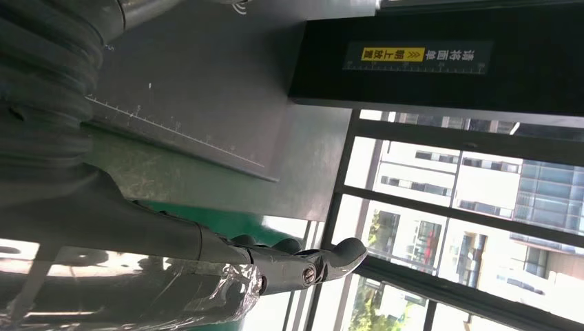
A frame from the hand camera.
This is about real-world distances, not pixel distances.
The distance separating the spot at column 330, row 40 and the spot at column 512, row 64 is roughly two hundred fifty-eight millimetres.
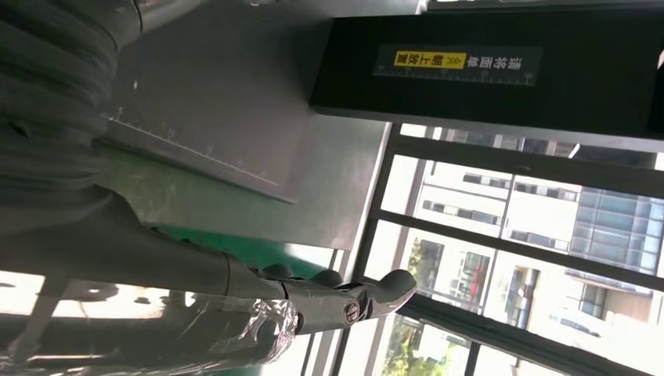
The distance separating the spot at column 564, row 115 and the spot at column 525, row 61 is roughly seventy-six millimetres.
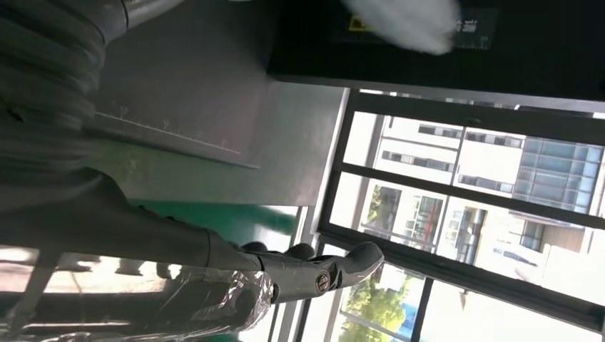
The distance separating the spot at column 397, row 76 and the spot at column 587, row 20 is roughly one hundred eighty-four millimetres.
